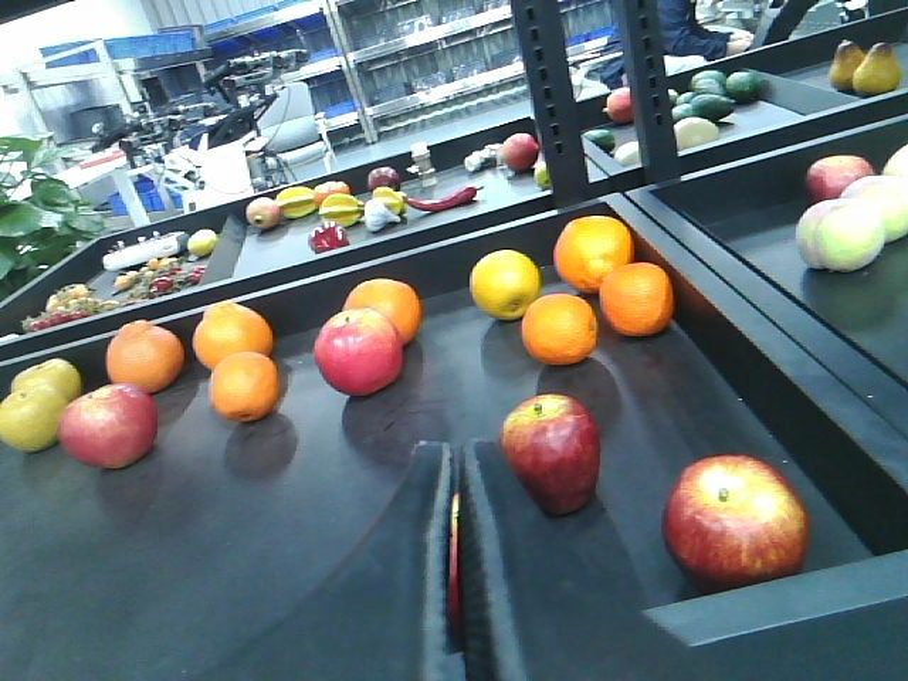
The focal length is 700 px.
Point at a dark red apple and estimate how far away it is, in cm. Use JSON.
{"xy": [735, 525], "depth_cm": 36.8}
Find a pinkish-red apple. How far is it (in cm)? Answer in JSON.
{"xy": [549, 433], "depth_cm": 48.7}
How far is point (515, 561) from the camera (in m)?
0.080
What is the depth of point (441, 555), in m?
0.084
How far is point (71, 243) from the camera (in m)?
2.529
